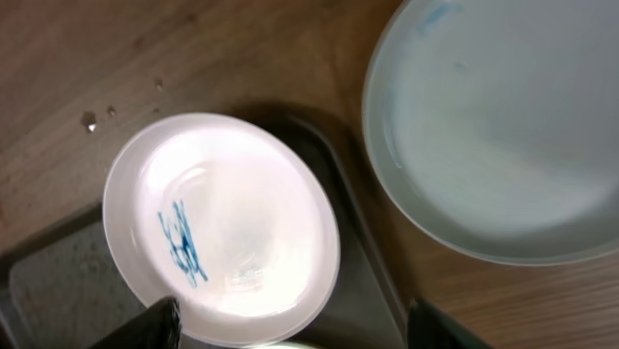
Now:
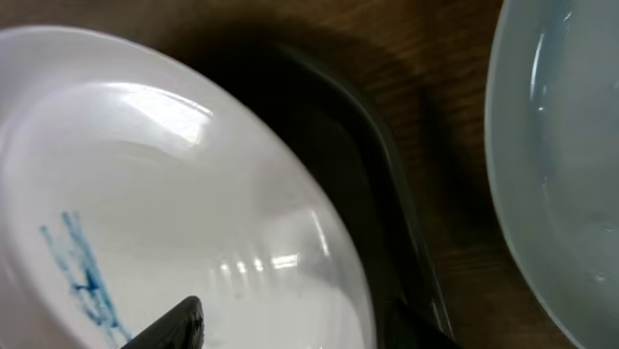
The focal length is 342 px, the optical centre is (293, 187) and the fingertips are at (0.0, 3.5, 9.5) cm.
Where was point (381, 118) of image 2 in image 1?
[330, 141]
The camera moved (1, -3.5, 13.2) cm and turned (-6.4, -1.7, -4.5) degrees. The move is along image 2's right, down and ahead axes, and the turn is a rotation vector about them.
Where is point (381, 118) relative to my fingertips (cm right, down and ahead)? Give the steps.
Match in image 1: (330, 141)
Lens distortion: small
With the camera's turn undone = (330, 141) rotated by (6.4, 1.7, 4.5) degrees = (346, 105)
Parallax in x = 346 - 381 = -35 px
Pixels from centre = 346 - 293 = 53 px
Depth = (focal length × move right - pixels from centre × move ahead) / parallax = (342 × 1 - 53 × 13.2) / (-35) = (342 - 699.6) / (-35) = -357.6 / (-35) = 10.2 cm
Right of the camera = (x - centre x) × depth / focal length = (381 - 293) × 10.2 / 342 = 2.6 cm
Down from the camera = (y - centre y) × depth / focal length = (118 - 187) × 10.2 / 342 = -2.1 cm
Offset = (right, down, depth) - fingertips = (2.6, -2.1, 10.2) - (0.0, 3.5, 9.5) = (2.6, -5.6, 0.7) cm
Would closing now pinch that exact spot? no
